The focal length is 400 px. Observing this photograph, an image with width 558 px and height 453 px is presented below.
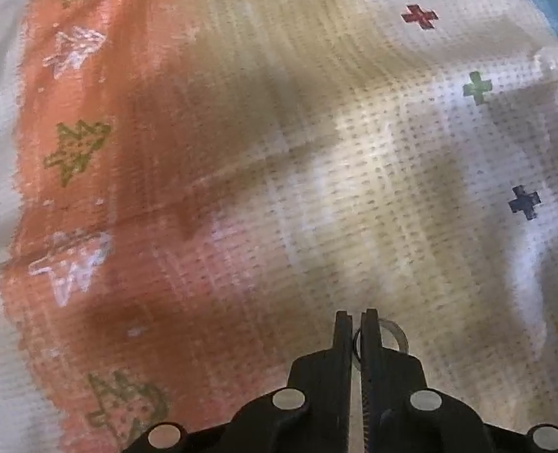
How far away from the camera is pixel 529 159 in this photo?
0.147 metres

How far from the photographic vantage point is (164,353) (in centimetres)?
14.7

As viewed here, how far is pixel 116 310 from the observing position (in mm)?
150

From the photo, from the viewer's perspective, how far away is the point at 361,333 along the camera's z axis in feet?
0.355

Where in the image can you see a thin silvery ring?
(394, 332)

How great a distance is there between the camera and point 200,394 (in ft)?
0.466

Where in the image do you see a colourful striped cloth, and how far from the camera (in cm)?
[284, 62], 17.2 cm

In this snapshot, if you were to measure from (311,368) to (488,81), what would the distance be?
14.7 centimetres

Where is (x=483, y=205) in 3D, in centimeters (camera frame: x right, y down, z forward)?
(8.3, -0.9, 14.7)

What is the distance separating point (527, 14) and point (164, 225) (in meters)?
0.221

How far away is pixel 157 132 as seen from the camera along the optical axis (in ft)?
0.564

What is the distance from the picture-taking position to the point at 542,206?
143 millimetres

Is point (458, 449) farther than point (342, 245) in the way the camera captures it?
No

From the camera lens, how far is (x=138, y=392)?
0.470 feet

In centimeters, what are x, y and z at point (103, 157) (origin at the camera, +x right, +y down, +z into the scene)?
(-8.5, -3.2, 17.4)

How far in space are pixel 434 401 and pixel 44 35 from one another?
0.280 meters

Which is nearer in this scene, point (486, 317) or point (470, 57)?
point (486, 317)

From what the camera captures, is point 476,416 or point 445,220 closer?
point 476,416

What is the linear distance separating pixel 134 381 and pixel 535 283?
6.66 inches
